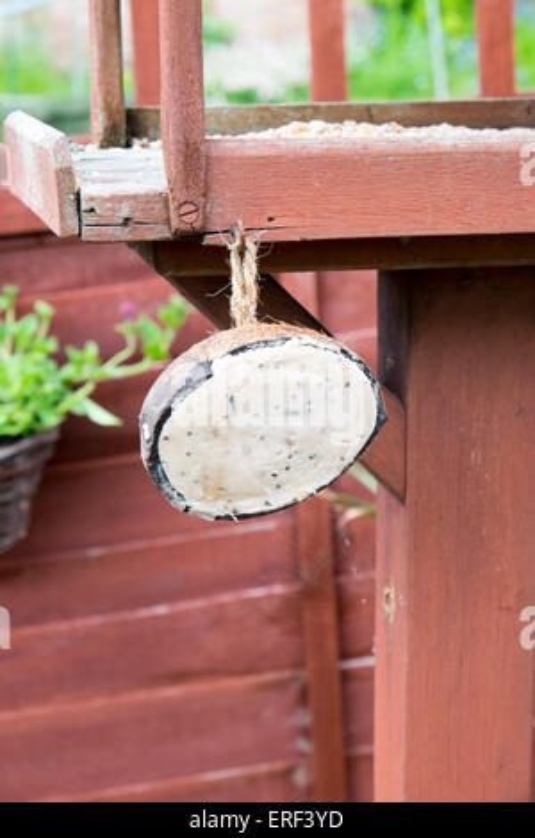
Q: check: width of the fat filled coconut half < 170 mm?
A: yes
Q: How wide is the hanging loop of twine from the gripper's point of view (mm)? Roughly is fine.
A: 12 mm
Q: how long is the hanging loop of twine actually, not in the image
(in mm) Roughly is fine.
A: 45 mm
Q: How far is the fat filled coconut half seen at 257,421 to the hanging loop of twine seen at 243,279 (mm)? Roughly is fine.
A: 69 mm
